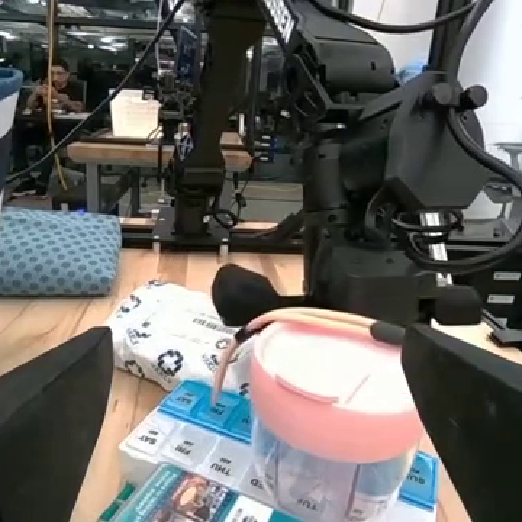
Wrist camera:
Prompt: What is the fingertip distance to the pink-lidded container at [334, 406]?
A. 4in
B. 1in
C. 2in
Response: A

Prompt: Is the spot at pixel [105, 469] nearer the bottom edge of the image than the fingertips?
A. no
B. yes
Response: B

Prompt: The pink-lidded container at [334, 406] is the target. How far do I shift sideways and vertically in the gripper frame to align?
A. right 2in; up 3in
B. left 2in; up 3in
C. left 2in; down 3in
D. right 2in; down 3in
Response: D

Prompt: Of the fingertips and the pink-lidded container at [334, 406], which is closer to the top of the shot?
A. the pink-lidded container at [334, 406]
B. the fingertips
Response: B

